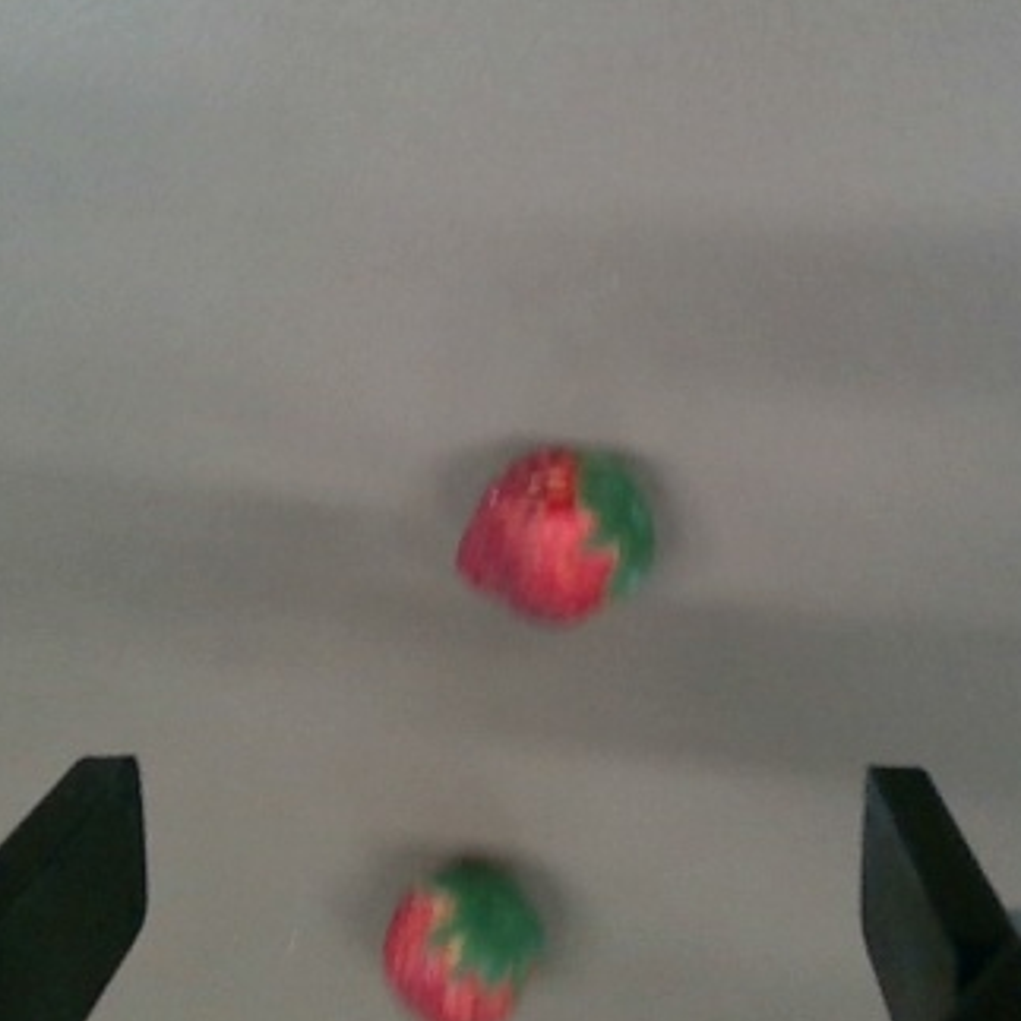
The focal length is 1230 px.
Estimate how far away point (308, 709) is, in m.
0.254
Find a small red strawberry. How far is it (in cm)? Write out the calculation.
Position in the image: (557, 542)
Edge pixels: (520, 612), (610, 455)
Apparent size = √((610 - 520)² + (612 - 455)²) = 181 px
Physical size ≈ 3.4 cm
Depth = focal length × physical size / apparent size = 1230 × 3.4 / 181 = 23.1 cm
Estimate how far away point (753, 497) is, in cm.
24.0
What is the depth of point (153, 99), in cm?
22.7
